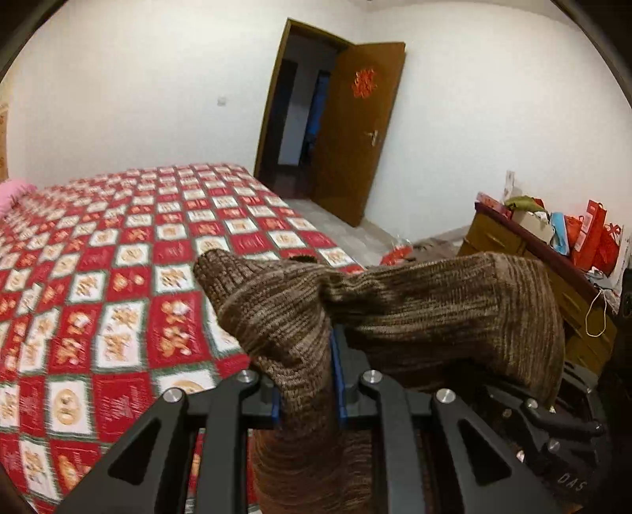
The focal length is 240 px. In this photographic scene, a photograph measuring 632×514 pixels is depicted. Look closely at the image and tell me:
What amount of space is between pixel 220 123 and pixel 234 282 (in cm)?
231.8

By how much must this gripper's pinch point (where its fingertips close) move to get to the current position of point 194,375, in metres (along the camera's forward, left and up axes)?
(0.135, 0.145, -0.101)

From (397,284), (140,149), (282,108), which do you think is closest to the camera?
(397,284)

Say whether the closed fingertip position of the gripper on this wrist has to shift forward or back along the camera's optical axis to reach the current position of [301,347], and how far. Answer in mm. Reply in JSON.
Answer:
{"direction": "back", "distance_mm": 43}

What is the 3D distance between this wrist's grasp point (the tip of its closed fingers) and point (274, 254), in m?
0.420

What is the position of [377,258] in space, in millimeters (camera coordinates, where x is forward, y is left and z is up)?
(1993, -584, 95)

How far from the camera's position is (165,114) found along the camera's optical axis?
147.1 centimetres

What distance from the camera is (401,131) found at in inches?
72.60

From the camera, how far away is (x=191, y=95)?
150.4 cm

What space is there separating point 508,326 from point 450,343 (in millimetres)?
37

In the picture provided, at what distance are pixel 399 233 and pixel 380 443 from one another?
2.259 metres

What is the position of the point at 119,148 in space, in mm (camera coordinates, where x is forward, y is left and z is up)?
(1358, 1574, 1007)

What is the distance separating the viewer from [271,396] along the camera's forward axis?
0.245 ft

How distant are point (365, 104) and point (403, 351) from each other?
254.8cm

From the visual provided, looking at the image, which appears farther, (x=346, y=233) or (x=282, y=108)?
(x=282, y=108)

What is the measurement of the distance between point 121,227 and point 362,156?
222.4 cm

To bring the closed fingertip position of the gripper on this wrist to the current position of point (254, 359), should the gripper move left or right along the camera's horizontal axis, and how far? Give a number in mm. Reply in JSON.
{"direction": "left", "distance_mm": 20}

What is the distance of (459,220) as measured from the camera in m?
1.581

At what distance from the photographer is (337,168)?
2.486 metres

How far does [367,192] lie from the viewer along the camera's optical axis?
7.505 ft

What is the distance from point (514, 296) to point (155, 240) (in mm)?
614

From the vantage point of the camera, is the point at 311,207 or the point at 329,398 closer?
the point at 329,398

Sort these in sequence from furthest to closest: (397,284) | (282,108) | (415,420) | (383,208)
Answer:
(282,108), (383,208), (397,284), (415,420)

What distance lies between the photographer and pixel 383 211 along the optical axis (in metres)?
2.237

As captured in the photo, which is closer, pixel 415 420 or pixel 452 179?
pixel 415 420

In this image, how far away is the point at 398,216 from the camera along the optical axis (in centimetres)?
209.9

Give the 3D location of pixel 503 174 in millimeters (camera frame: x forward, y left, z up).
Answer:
(1173, -1359, 660)
